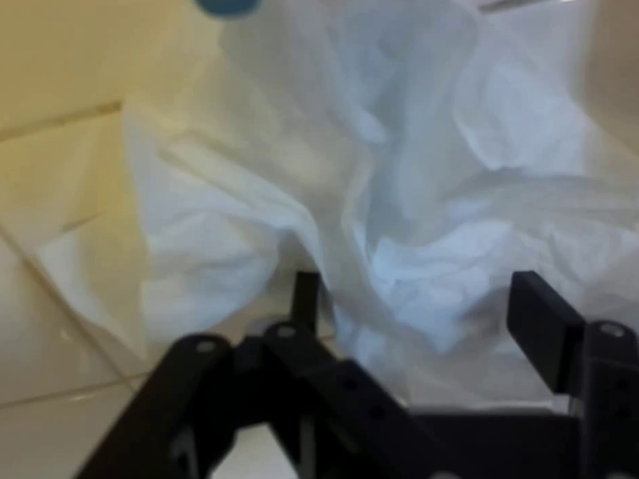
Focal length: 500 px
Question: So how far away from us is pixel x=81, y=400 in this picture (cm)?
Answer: The camera is separated from pixel x=81, y=400 by 21.7 centimeters.

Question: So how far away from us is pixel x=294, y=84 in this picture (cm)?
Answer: The camera is separated from pixel x=294, y=84 by 12.8 centimeters.

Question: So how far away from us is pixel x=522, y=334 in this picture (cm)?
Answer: The camera is separated from pixel x=522, y=334 by 15.7 centimeters.

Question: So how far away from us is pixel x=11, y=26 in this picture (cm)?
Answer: The camera is separated from pixel x=11, y=26 by 12.2 centimeters.

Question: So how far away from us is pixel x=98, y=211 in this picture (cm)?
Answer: The camera is separated from pixel x=98, y=211 by 15.7 centimeters.

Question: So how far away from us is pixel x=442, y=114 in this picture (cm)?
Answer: The camera is separated from pixel x=442, y=114 by 13.2 centimeters.

